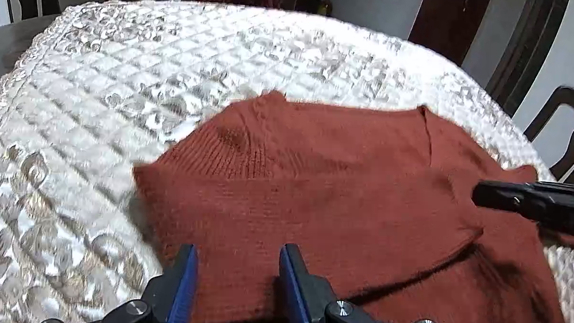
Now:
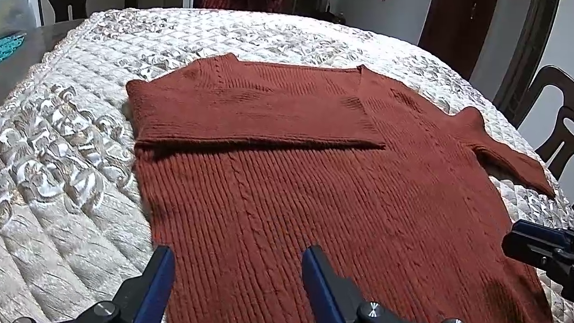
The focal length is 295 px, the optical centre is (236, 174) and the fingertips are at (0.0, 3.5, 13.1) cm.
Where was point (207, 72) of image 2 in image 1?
[257, 136]
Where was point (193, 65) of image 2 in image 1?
[231, 117]
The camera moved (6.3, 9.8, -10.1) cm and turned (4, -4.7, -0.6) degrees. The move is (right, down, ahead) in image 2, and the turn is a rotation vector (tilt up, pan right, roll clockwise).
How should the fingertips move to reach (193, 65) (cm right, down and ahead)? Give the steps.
Match in image 1: (231, 117)
Lens distortion: too large to triangulate
Depth by eye: about 32.0 cm
Right of the camera: about -4.9 cm
Down from the camera: about -12.5 cm
From the fingertips = (right, down, depth) - fingertips = (-4.9, -12.5, 32.0) - (0.0, 3.5, 13.1) = (-4.9, -16.0, 18.9) cm
Between the fingers? no
